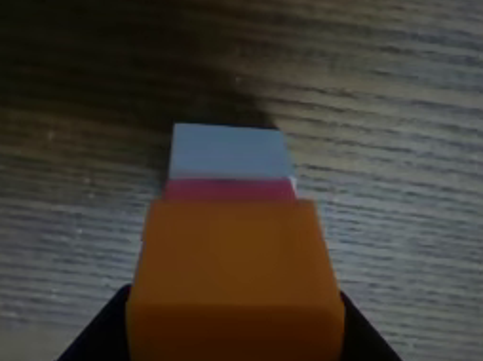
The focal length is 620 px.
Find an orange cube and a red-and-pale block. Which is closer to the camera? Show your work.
Orange cube: at (236, 278), depth ≈ 8.3 cm
Red-and-pale block: at (232, 158), depth ≈ 13.1 cm
Compare the depths: 8.3 < 13.1
Closer: orange cube
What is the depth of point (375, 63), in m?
0.145
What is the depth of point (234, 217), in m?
0.096
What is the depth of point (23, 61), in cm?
14.1
